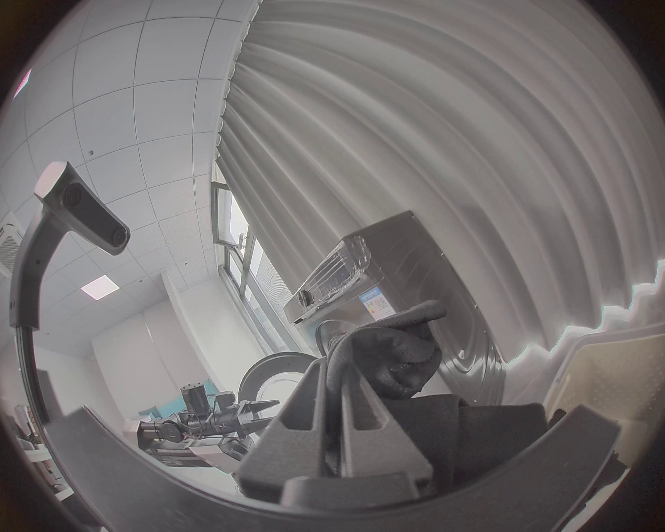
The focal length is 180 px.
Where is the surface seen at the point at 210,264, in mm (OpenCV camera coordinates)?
(-2685, -16, 3501)

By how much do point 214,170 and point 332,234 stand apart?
6.820ft

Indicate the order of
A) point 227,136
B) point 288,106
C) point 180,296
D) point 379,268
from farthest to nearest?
1. point 180,296
2. point 227,136
3. point 288,106
4. point 379,268

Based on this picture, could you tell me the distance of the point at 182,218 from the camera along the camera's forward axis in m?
2.137

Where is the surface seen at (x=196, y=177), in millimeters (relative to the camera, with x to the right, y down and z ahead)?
(-1759, -1141, 1826)

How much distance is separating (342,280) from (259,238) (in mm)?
1390

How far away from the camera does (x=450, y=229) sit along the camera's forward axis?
0.598m

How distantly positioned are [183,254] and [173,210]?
107.1 cm

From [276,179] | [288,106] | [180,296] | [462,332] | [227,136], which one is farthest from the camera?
[180,296]

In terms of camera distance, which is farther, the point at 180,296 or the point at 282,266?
the point at 180,296

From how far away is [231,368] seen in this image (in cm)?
314.3

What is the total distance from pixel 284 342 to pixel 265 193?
241.3cm

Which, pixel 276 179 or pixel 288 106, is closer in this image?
pixel 288 106

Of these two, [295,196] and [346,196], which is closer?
[346,196]

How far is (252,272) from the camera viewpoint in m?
2.962

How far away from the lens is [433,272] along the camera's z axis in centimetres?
50.8

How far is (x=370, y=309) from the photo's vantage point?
413 mm

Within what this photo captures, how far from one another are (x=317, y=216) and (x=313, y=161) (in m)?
0.326

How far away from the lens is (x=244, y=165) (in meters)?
1.366

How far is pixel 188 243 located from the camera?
2606 mm

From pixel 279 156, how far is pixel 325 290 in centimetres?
102.9

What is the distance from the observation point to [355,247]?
0.390m

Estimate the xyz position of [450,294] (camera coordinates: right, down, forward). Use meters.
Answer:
(0.371, 0.093, 0.501)
